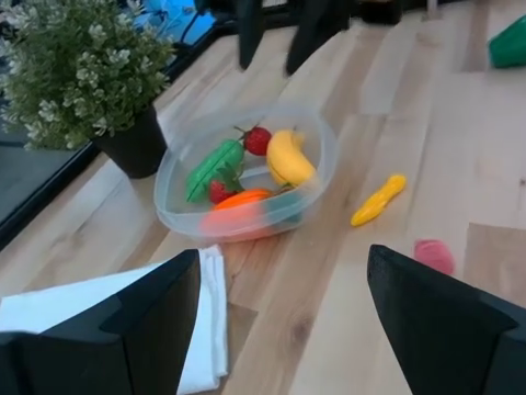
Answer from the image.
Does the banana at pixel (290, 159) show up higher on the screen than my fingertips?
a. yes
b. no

a

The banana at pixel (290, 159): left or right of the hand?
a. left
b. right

b

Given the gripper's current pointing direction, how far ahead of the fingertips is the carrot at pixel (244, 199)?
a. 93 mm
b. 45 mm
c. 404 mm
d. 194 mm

d

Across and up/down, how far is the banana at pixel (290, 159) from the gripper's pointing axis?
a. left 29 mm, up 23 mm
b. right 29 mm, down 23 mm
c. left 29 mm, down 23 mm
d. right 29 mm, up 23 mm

b

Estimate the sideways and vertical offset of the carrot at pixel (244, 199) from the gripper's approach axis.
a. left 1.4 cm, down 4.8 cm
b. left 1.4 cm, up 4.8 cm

a

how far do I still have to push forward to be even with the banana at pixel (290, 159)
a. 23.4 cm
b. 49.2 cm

a

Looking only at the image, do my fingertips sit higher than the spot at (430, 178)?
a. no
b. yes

a

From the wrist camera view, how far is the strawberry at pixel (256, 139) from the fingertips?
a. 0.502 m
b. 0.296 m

b

